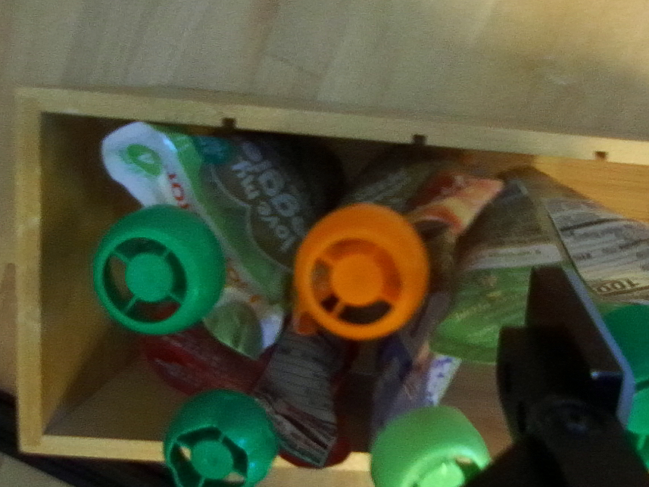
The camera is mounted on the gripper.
Give the 3D distance separating the spot at [634, 131] and the spot at [463, 4].

approx. 0.089 meters

What's the range from the camera to the spot at [435, 109]?

approx. 0.344 meters

The spot at [261, 373] further away than the spot at [463, 4]?

no

Of the two, the spot at [379, 224] and the spot at [148, 424], which one is farther back?

the spot at [148, 424]

From this vantage point, how far off is the spot at [392, 122]?

approx. 0.261 meters

Give an estimate of the distance between the spot at [435, 109] and the spot at [261, 373].

approx. 0.144 meters

Tell me the distance between the camera and the spot at [634, 131].

approx. 0.332 meters

